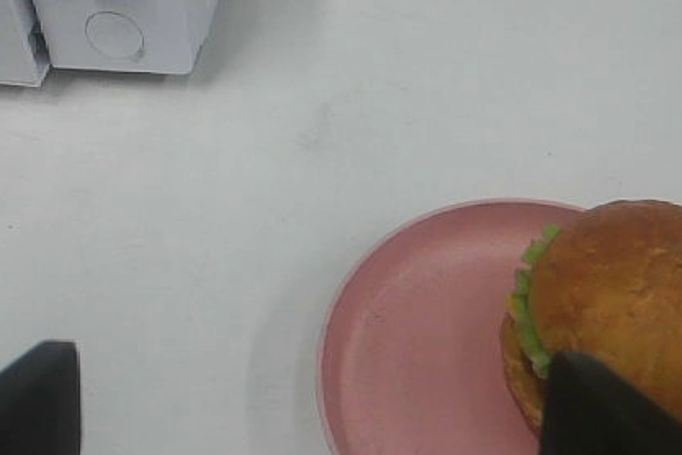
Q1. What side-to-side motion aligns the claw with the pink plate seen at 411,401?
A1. right: 4.6 cm

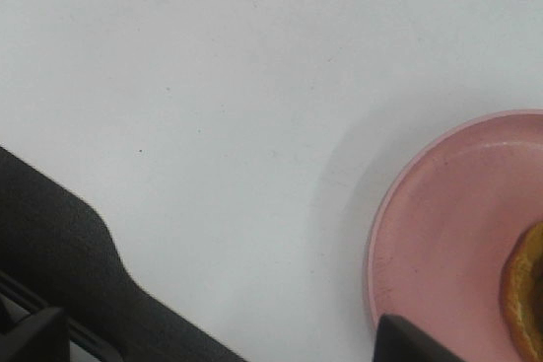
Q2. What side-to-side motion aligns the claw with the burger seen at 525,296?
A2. right: 17.3 cm

